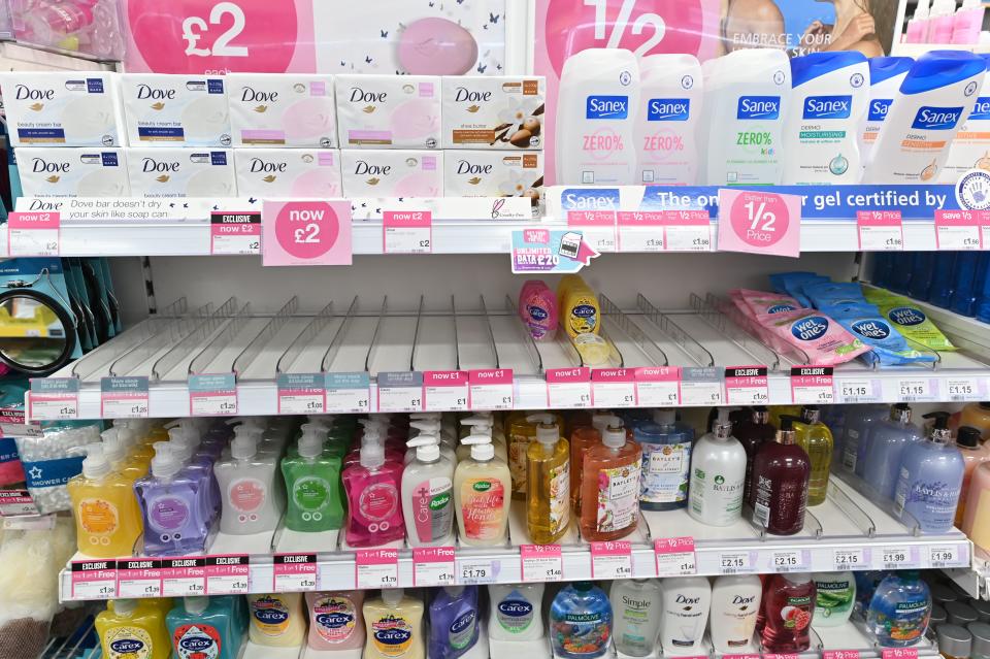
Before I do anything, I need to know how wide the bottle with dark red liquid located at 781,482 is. 71 mm
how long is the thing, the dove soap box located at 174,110 122 mm
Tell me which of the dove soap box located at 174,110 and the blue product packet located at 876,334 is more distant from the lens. The blue product packet
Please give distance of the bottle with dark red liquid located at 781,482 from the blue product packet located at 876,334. 233 mm
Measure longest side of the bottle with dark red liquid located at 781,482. 156 mm
